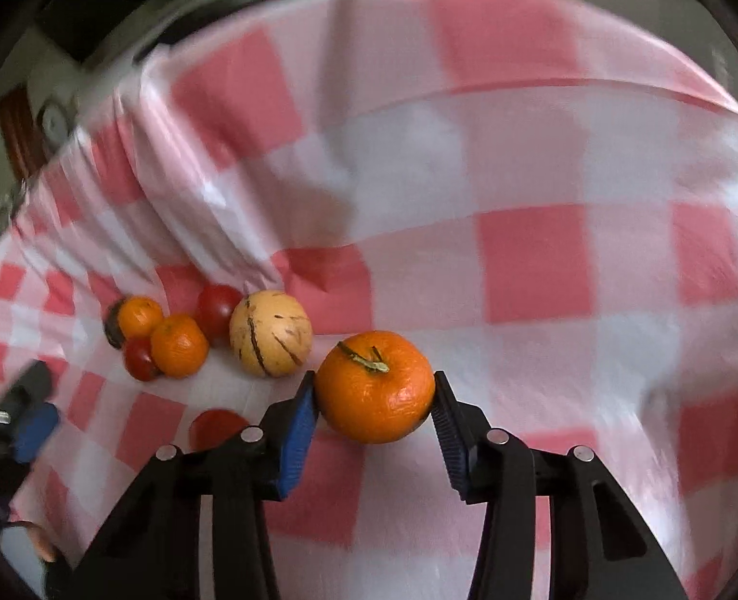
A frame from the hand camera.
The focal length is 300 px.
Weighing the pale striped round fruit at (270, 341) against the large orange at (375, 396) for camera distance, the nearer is the large orange.
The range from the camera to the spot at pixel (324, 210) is 13.0 centimeters.
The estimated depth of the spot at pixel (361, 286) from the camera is 15.8 centimeters.
